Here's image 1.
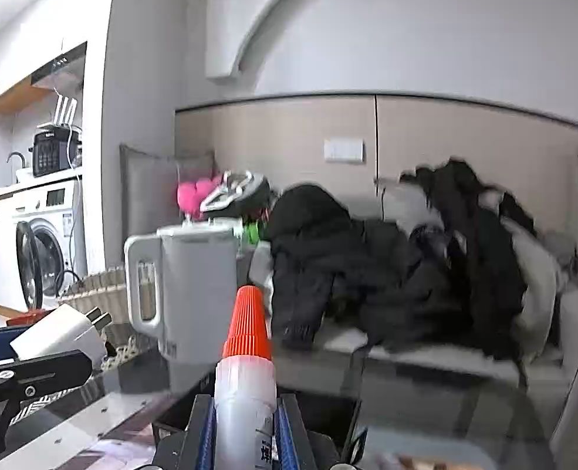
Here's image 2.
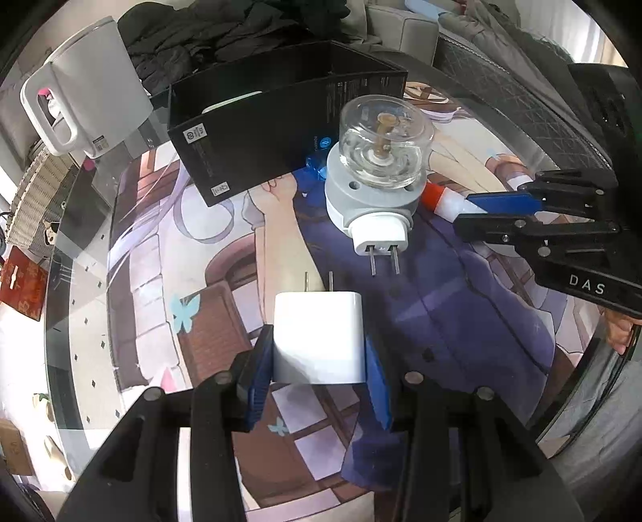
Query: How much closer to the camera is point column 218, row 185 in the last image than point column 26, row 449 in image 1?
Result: 0.4 ft.
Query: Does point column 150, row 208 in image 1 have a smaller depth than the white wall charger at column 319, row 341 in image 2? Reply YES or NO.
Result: NO.
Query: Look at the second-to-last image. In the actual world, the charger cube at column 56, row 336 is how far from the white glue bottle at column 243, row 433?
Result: 0.4 ft.
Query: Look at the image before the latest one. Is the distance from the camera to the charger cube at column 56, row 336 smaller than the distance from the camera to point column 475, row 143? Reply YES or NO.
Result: YES.
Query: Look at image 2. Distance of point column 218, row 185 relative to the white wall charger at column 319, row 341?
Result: 0.4 ft.
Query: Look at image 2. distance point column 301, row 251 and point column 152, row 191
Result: 0.5 ft.
